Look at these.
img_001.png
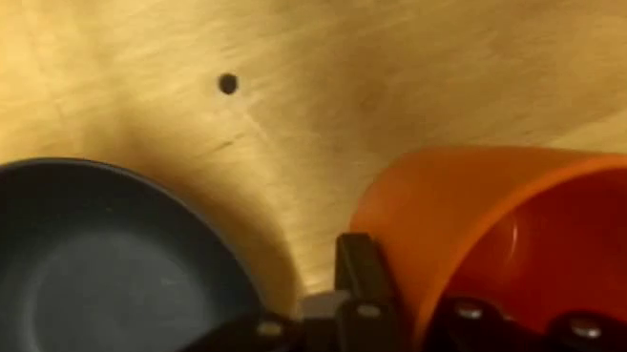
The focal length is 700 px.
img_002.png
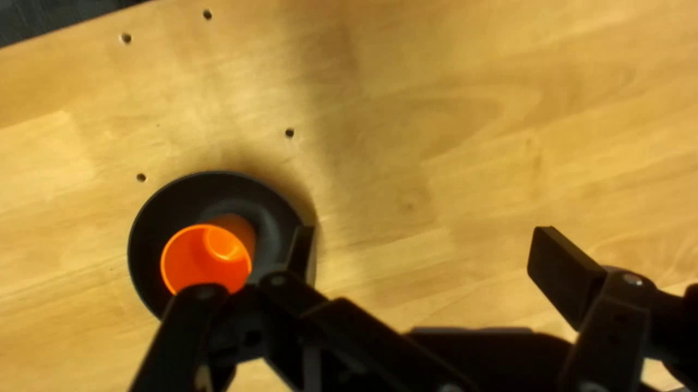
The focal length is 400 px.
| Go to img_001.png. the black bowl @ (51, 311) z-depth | 32.6 centimetres |
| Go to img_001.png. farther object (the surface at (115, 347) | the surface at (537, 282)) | the surface at (115, 347) |
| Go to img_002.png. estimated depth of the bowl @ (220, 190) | 40.1 centimetres |
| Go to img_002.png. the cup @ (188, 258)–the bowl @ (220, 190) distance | 7.4 centimetres |
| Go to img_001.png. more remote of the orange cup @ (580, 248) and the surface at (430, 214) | the orange cup @ (580, 248) |
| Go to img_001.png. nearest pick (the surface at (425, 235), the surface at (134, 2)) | the surface at (425, 235) |
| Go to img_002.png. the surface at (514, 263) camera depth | 45.8 centimetres |
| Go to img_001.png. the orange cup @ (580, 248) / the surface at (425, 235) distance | 7.7 centimetres |
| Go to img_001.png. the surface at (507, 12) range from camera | 30.5 centimetres |
